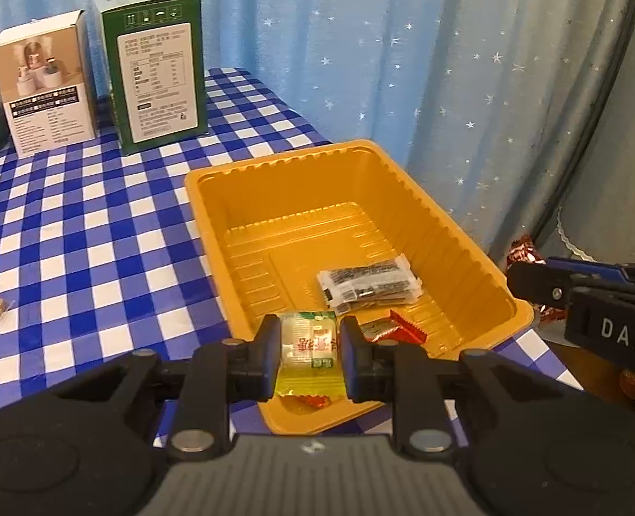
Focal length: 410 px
**Between the green-yellow candy at (310, 354) and the yellow tray at (215, 186), which is at greater depth?**
The yellow tray

**Which is further into the scene, point (147, 166) or point (594, 223)?**
Point (594, 223)

**Is the dark packet at (370, 286) located more distant from the camera compared to point (450, 204)? Reply YES or NO.**
NO

**What's the distance between the yellow tray at (215, 186) and the green-yellow candy at (310, 354)? Roughly is fine.**
28 centimetres

**Is point (198, 402) less than 10 centimetres away from where the picture was taken? Reply YES or NO.**
YES

**I want to know how far point (7, 255) is from the camera. Roughly is fine.**
35 centimetres

**Give me the depth of point (291, 60). Roughly is fine.**
81 centimetres

**What's the distance between the dark packet at (370, 286) and point (291, 60)? Roughly is fine.**
66 centimetres

